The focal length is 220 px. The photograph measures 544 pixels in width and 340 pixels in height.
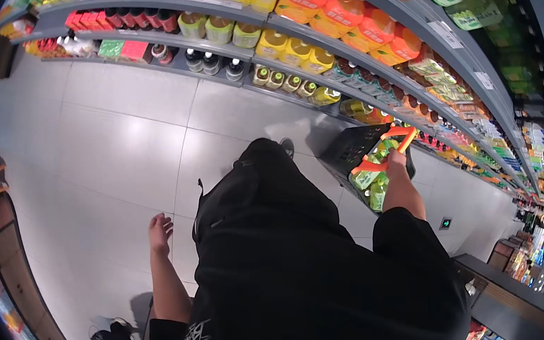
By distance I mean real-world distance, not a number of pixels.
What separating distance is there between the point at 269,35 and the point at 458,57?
608 millimetres

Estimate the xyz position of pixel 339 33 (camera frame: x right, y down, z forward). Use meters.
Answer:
(0.167, -0.355, 0.454)

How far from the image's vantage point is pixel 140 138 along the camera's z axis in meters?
1.292

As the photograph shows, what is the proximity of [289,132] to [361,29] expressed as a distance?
1033mm

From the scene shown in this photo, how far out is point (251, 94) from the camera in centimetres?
130.0

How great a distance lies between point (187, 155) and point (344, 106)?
1.085 meters

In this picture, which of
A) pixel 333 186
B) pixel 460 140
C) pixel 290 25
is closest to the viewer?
pixel 290 25

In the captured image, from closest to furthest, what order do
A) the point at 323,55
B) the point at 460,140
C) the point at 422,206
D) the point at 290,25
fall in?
the point at 422,206 < the point at 290,25 < the point at 323,55 < the point at 460,140

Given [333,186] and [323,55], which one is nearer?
[323,55]

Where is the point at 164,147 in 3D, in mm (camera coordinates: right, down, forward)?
(-730, -148, 1321)

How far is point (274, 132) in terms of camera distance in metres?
1.411

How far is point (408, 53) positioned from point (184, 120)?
1.274m

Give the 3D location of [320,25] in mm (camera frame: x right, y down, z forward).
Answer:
(116, -369, 447)

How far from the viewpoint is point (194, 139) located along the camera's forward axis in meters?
1.326

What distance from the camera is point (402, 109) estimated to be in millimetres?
921

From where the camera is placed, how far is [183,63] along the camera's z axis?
3.614ft

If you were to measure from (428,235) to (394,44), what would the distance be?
18.22 inches

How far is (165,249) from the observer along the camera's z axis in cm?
54.9

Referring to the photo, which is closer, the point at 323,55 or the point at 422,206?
the point at 422,206

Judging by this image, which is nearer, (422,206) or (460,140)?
(422,206)

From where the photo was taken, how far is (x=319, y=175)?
5.931ft

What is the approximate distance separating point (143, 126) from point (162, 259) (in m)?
1.093

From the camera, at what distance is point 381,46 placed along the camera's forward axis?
448mm
